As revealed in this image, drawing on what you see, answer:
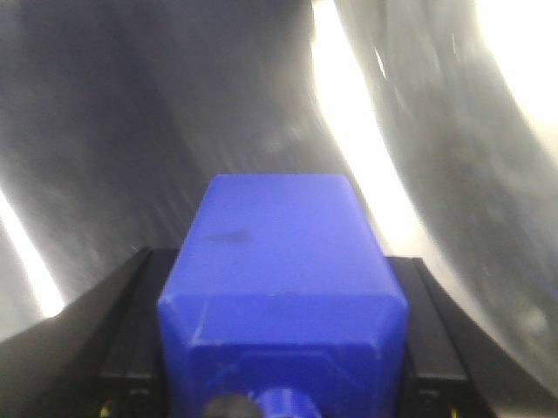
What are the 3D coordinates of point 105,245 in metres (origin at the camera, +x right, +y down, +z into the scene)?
(-0.092, 0.031, 0.246)

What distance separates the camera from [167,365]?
75mm

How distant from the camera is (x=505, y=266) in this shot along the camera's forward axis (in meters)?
0.27

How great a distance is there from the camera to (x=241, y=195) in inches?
4.49

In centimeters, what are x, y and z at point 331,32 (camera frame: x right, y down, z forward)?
(5.1, -12.3, 33.7)

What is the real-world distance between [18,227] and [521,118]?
0.34 metres

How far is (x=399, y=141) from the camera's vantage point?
30.1cm

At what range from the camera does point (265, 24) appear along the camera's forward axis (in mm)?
332

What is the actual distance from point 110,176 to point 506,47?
0.32 m

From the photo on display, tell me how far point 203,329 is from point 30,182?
22.8 centimetres

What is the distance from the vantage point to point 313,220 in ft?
0.33

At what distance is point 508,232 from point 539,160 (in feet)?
0.22

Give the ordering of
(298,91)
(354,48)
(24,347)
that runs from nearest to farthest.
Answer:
1. (24,347)
2. (298,91)
3. (354,48)

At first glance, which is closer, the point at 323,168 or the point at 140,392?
the point at 140,392

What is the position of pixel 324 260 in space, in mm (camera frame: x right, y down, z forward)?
(11, 14, 84)

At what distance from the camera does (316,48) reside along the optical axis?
328 millimetres

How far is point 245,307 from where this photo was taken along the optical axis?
0.07m

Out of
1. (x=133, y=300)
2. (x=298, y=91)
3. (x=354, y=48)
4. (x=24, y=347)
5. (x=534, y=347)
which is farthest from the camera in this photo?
(x=354, y=48)

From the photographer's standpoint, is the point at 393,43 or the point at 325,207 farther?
the point at 393,43

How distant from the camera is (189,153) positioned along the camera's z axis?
278 millimetres

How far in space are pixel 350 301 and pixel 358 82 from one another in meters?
0.27

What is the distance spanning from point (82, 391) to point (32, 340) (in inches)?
0.49

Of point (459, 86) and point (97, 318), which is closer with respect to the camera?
point (97, 318)
